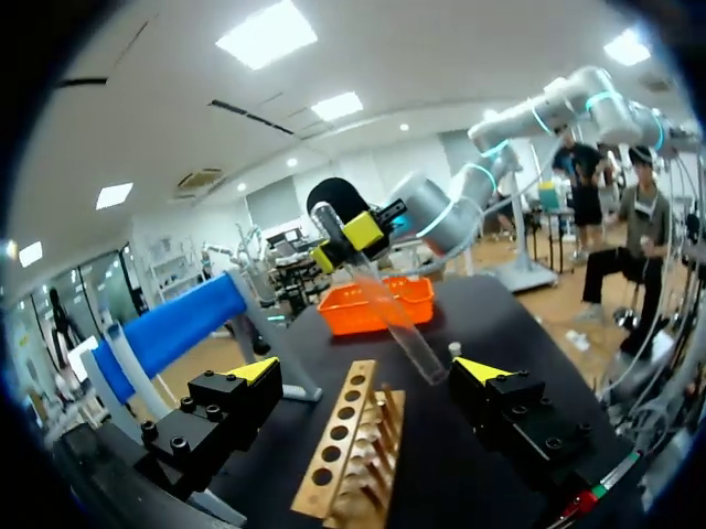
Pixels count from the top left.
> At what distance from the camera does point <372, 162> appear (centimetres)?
489 centimeters
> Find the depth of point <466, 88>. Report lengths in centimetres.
240 centimeters
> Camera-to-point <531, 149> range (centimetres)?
411 centimeters
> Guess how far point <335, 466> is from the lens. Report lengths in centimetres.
17 centimeters
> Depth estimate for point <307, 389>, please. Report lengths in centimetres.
38 centimeters
